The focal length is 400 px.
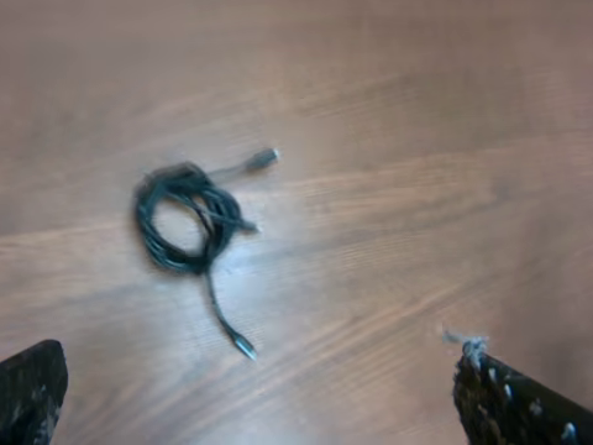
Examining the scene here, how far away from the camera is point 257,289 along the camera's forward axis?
1.375ft

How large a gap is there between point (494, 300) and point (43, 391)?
526 mm

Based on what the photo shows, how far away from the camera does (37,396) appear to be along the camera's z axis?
0.080m

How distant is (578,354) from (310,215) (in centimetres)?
39.1

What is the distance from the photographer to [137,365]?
1.198 feet

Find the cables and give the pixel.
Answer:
[185, 218]

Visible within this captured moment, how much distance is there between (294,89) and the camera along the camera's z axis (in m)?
0.492

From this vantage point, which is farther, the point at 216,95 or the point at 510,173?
the point at 510,173

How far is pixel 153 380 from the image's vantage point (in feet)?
1.203

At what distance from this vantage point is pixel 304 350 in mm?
420

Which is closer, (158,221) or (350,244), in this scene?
(158,221)

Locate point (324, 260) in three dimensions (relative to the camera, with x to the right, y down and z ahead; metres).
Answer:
(0.030, 0.042, 0.451)

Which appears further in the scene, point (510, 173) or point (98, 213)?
point (510, 173)

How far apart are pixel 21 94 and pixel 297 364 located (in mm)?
395

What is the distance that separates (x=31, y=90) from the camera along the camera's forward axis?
39.1cm

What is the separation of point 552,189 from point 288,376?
45.6 cm

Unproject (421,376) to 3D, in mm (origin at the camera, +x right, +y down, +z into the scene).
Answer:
(138, 171, 456)

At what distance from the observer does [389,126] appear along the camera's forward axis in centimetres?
52.4
